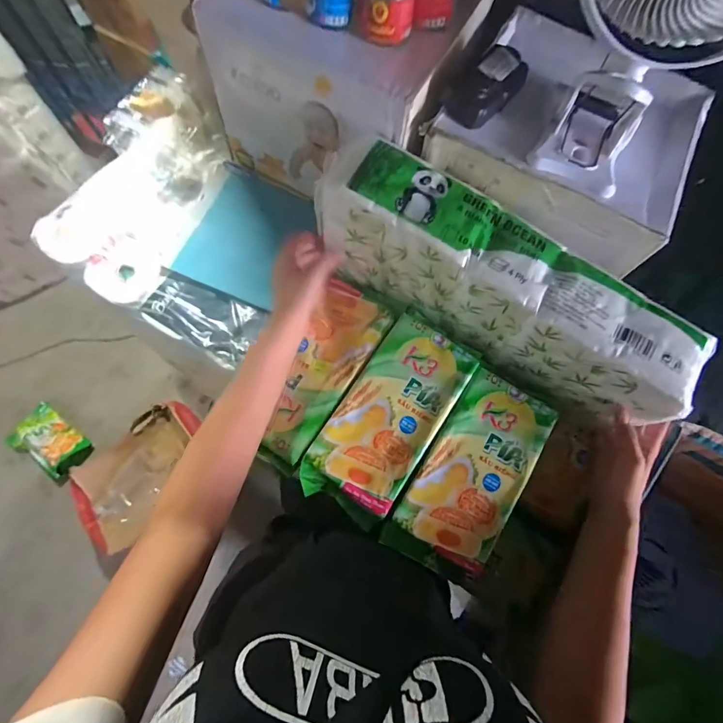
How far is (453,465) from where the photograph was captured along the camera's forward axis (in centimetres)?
43.3

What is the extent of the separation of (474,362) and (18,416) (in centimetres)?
158.4

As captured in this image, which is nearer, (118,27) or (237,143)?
(237,143)

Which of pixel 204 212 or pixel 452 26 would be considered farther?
pixel 204 212

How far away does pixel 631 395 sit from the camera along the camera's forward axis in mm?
377

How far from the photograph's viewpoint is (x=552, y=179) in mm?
362

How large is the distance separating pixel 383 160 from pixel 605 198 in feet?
0.698

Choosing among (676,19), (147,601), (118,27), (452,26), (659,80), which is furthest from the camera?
(118,27)

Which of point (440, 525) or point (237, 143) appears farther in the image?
point (237, 143)

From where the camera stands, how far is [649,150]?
0.408 m

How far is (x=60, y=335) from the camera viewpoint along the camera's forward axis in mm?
1466

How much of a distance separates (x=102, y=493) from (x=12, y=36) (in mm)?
1532

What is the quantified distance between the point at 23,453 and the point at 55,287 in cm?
59.3

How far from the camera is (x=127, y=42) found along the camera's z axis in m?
1.541

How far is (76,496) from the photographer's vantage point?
3.609ft

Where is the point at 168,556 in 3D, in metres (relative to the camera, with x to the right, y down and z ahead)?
(-0.148, 0.151, 0.295)

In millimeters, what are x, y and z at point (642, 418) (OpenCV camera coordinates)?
(289, 59, 392)

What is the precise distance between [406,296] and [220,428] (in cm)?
26.0

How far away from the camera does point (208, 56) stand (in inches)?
17.01

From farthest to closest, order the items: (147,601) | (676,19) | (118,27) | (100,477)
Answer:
(118,27) > (100,477) > (676,19) > (147,601)

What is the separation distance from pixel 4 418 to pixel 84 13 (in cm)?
165.0

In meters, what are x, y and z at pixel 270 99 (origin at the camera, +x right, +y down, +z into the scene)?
(-0.101, -0.293, 0.441)

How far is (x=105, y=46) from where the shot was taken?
1.615m
